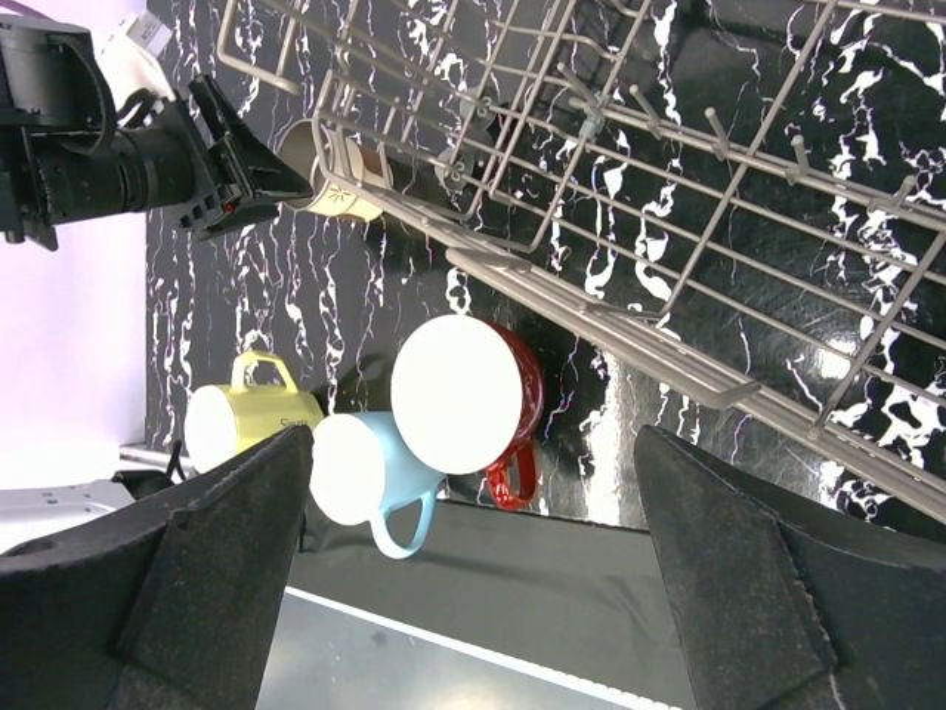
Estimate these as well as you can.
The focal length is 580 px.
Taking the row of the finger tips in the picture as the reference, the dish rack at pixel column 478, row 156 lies above it.
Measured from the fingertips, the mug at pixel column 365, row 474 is 29.7 cm away.
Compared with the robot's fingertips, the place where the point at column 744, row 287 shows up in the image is higher.
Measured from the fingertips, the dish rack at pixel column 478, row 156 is 38.6 cm away.
